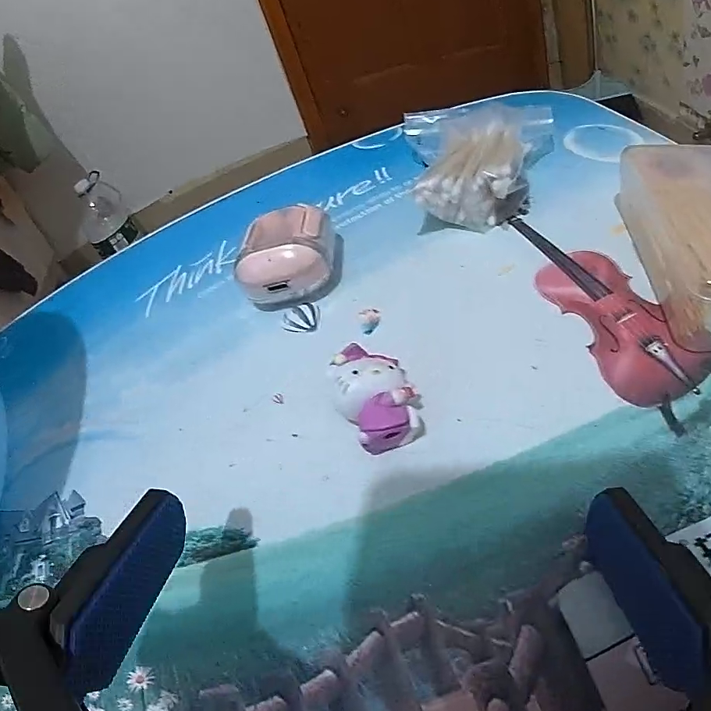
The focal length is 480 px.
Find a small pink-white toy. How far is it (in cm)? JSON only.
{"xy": [375, 397], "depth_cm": 13.9}
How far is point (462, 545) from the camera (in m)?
0.121
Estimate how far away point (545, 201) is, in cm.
21.0
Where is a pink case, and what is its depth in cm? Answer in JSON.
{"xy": [283, 263], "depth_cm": 18.4}
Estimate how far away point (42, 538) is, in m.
0.150
